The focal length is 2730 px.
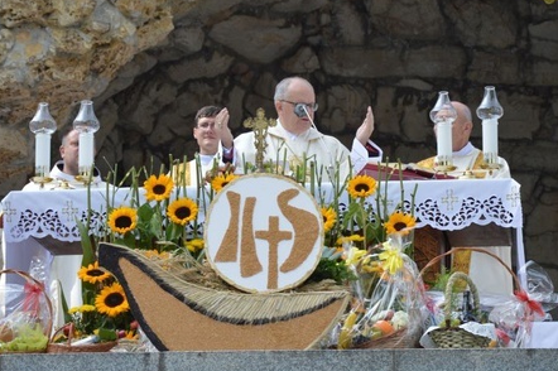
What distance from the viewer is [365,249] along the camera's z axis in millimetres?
12282

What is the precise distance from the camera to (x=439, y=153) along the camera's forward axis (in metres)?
13.5

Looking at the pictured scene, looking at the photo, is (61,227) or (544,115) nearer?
(61,227)

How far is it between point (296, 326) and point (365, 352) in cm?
64

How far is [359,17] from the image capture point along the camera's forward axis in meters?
21.6

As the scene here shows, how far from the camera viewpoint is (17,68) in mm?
17477

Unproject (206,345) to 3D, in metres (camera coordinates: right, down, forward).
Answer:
(-0.29, 0.64, 10.94)

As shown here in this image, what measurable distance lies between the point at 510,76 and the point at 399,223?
998cm

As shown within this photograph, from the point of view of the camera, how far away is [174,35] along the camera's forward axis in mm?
20732

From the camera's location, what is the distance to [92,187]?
13.2 meters

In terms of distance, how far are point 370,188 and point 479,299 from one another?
33.4 inches

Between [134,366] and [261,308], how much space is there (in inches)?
33.0

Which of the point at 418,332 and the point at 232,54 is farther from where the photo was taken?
the point at 232,54

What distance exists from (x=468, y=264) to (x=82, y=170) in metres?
2.29

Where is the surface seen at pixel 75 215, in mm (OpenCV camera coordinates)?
(-965, 140, 12928)

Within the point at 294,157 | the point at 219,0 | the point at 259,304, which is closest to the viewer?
the point at 259,304

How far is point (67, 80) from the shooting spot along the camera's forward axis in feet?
58.3

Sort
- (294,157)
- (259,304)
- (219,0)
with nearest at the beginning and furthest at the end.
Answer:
(259,304)
(294,157)
(219,0)

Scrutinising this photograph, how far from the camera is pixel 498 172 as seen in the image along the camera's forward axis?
13.6 meters

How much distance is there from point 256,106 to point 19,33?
4.05 m

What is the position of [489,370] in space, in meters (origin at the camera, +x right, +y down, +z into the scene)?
(0.78, 0.69, 10.19)

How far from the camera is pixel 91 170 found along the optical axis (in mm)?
13291
